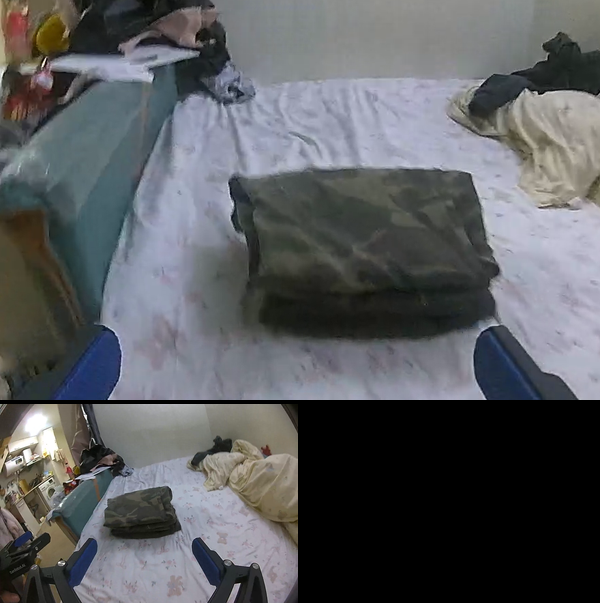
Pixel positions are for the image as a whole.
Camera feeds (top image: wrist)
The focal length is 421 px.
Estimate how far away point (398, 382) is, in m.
0.437
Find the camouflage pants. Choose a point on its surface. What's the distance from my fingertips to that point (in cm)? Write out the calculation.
Where the fingertips would meet: pixel (294, 317), depth: about 13.1 cm
Camouflage pants: pixel (364, 254), depth: about 45.8 cm
Ahead = object depth - fingertip depth = 45.8 - 13.1 = 32.7 cm
Right of the fingertips: about 7.7 cm
Down from the fingertips: about 1.7 cm
Distance = sqrt(ahead^2 + right^2 + down^2) = sqrt(32.7^2 + 7.7^2 + 1.7^2) = 33.6 cm
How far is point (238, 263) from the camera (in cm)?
58.1
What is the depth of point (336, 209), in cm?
50.8
